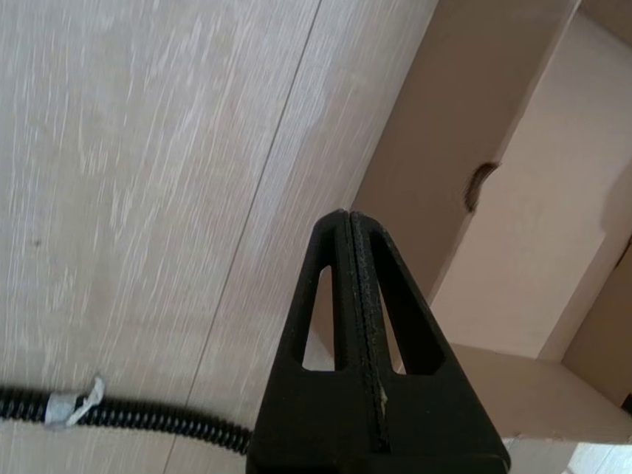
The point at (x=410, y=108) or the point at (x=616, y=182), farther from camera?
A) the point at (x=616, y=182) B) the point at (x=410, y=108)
A) the point at (x=616, y=182)
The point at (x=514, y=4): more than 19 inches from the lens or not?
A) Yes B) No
B) No
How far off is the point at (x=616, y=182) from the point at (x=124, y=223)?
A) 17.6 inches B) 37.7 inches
A) 17.6 inches
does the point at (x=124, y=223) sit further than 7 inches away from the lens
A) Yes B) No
A) Yes
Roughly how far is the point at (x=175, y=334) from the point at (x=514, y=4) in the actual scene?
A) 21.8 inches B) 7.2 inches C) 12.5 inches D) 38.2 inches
C) 12.5 inches
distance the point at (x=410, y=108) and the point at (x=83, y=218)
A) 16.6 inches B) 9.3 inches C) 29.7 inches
B) 9.3 inches
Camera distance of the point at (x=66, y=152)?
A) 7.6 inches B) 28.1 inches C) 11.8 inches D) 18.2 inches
C) 11.8 inches
